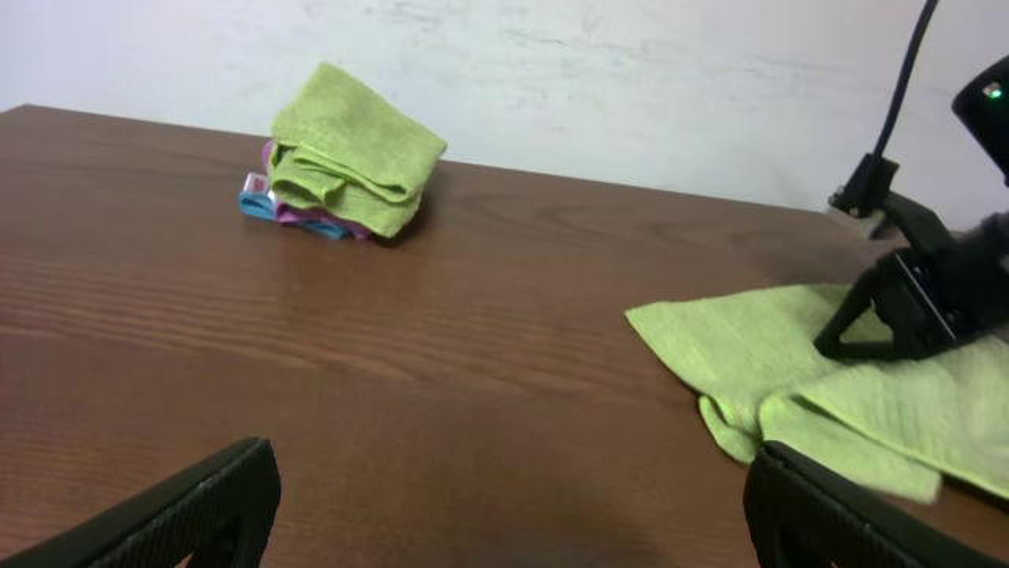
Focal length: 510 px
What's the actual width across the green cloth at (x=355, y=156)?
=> 13.1 centimetres
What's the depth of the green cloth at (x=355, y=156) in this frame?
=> 40.6 centimetres
